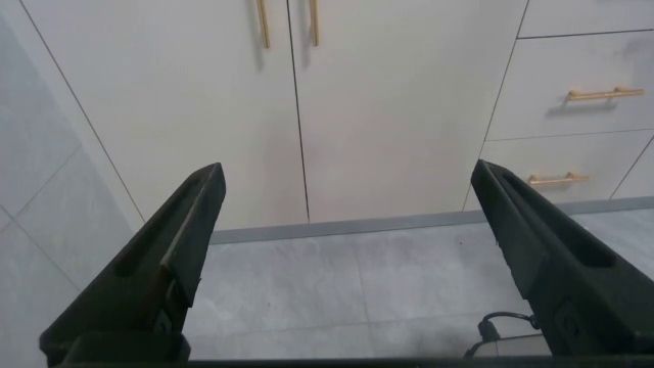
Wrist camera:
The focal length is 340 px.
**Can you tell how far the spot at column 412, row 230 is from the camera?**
38.6 inches

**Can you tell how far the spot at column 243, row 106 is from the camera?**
24.9 inches

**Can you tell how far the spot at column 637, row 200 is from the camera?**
39.6 inches

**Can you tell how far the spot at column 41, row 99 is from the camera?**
21.5 inches

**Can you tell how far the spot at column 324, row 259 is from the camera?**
36.7 inches

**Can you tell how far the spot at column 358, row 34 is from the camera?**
22.0 inches

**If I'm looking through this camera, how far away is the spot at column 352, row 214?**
34.2 inches

